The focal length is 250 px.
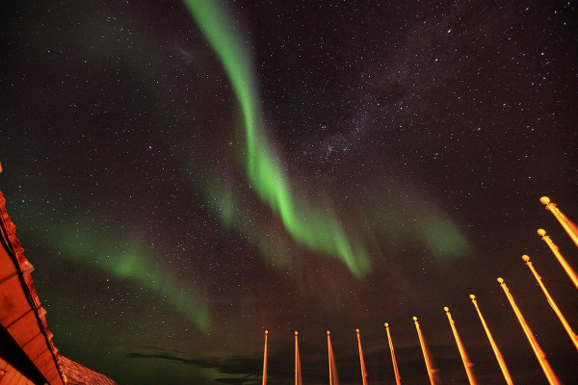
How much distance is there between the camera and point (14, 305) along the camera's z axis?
3154mm

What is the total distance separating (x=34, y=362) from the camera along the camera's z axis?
4.11 m

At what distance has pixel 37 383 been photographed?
4.71 metres

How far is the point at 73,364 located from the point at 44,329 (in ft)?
210

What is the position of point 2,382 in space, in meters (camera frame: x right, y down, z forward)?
(-4.42, 2.93, 3.82)

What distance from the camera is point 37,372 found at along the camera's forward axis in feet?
14.7

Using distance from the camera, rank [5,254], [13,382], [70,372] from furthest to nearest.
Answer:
1. [70,372]
2. [13,382]
3. [5,254]

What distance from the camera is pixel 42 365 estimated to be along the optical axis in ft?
14.5

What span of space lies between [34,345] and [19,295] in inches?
54.8

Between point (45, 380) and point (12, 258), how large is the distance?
364cm

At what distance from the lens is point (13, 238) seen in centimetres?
286

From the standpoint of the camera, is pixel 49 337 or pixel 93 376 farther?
pixel 93 376

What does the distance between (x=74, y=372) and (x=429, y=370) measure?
54.3 m

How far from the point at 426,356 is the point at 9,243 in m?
27.4

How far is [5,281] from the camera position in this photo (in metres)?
2.88

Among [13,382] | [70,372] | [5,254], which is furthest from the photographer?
[70,372]

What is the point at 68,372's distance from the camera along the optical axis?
39.8 meters

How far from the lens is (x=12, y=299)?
10.1 ft

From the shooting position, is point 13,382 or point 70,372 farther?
point 70,372

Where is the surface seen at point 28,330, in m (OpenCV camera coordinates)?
(-3.77, 2.00, 3.58)

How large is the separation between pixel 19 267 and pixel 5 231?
594mm

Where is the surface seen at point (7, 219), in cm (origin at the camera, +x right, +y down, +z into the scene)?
(-308, 30, 271)
